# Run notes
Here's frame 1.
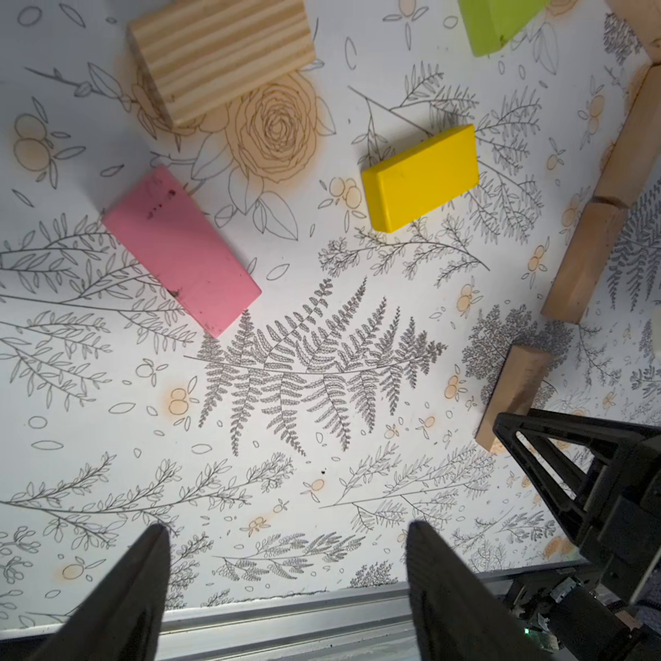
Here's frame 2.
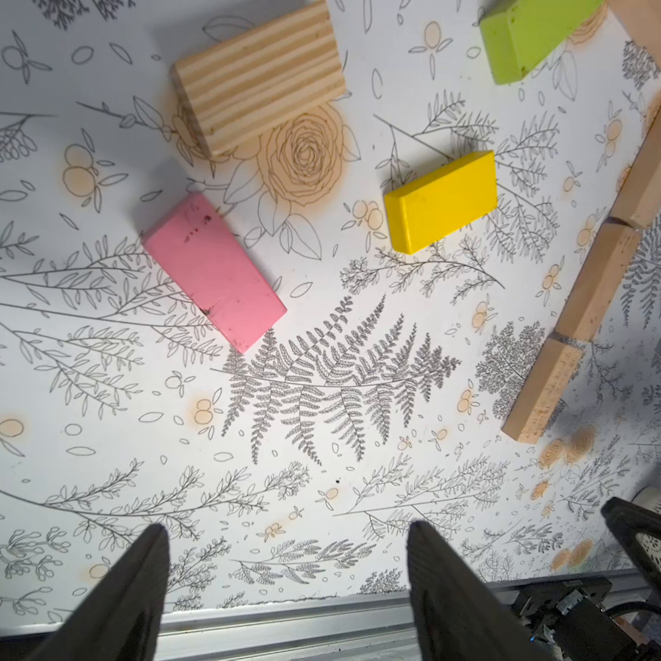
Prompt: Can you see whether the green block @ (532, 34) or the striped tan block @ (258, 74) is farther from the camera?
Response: green block

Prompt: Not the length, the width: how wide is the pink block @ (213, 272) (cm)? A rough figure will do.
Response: 3

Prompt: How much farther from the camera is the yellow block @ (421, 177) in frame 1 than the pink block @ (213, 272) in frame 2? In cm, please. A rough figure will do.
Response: 3

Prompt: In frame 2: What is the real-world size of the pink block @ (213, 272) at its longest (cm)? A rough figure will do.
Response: 6

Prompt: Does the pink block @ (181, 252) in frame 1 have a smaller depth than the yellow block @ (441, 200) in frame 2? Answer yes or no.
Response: Yes

